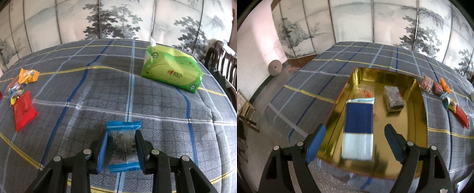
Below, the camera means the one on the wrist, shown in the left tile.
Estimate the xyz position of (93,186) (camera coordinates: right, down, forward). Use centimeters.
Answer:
(-2.9, 9.7, 7.7)

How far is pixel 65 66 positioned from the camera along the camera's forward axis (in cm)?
26.5

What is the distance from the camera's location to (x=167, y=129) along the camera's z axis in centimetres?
12.9

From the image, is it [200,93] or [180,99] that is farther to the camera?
[200,93]

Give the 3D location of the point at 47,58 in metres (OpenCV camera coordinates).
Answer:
(-0.310, -0.174, 0.347)

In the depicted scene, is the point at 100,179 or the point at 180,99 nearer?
the point at 100,179

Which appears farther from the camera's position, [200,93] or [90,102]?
[200,93]

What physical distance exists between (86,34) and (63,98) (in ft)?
3.130

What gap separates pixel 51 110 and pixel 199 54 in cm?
133.8

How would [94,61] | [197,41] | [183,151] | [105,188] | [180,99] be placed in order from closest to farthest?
[105,188] < [183,151] < [180,99] < [94,61] < [197,41]

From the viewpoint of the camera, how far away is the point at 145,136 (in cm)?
12.2

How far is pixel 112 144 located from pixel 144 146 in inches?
1.38

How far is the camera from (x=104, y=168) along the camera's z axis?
0.093m

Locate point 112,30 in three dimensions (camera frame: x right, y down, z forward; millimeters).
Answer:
(-64, -625, 818)

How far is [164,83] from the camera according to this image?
20.0 centimetres

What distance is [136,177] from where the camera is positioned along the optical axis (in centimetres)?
8.6

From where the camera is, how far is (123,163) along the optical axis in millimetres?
90

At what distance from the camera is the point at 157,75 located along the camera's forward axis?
19.3cm

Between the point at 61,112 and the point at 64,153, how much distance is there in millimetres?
70

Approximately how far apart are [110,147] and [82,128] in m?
0.050

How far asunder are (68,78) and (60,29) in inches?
41.26

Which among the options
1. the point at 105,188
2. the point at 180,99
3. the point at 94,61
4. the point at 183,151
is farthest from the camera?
the point at 94,61

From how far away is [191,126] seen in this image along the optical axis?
13.0cm
